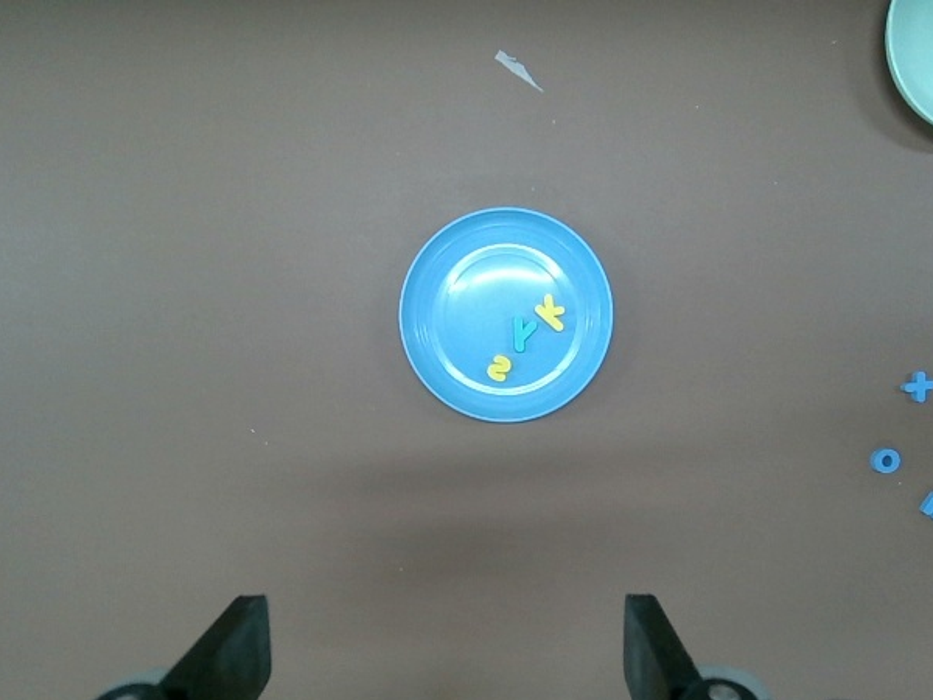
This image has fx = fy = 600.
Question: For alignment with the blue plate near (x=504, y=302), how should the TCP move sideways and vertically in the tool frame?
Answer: To center the blue plate near (x=504, y=302) on the tool axis, the gripper moves 26 mm right and 99 mm up.

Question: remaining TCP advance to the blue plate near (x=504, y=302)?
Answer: In the gripper's forward direction, the gap from the tips to the blue plate near (x=504, y=302) measures 417 mm.

